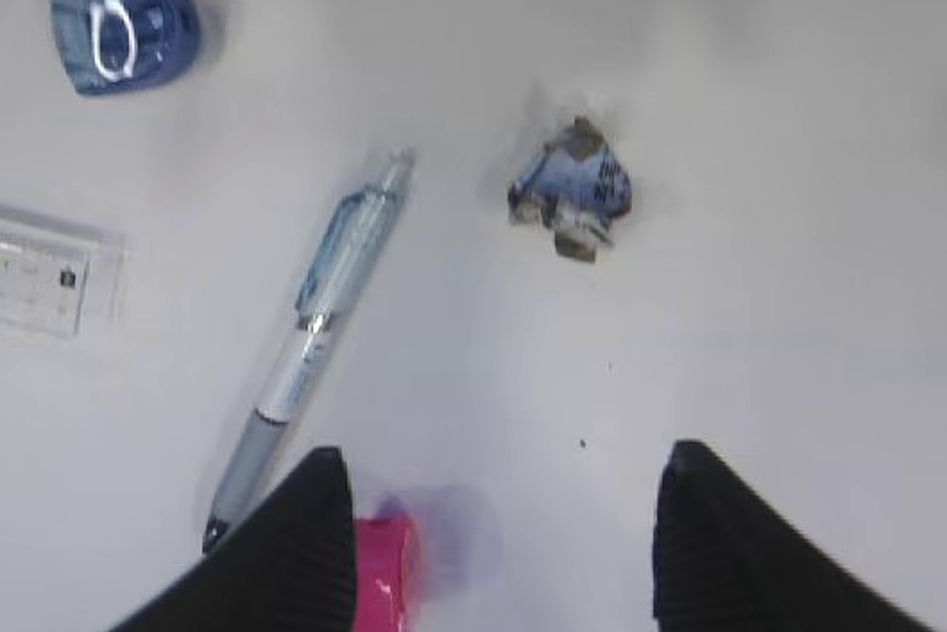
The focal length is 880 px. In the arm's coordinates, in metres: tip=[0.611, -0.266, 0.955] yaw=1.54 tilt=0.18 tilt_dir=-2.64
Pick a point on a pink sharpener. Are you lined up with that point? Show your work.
Pink sharpener: at (382, 584)
Where the gripper would land: (535, 229)
Gap right in the picture ≈ -0.044 m
Gap up in the picture ≈ -0.101 m
Picture right, in the arm's axes = (cos(yaw), sin(yaw)) = (cos(1.54), sin(1.54)) = (0.031, 1.000)
Picture up, in the arm's axes = (-sin(yaw), cos(yaw)) = (-1.000, 0.031)
Move = gap right × picture right + gap up × picture up = -0.044 × (0.031, 1.000) + (-0.101) × (-1.000, 0.031) = (0.100, -0.047) m
Target = tip + move = (0.611, -0.266) + (0.100, -0.047) = (0.711, -0.313) m
Length of the move = √(0.100² + (-0.047)²) = 0.110 m
Lined up (within 0.02 m)? 0.110 ≥ 0.02, so no
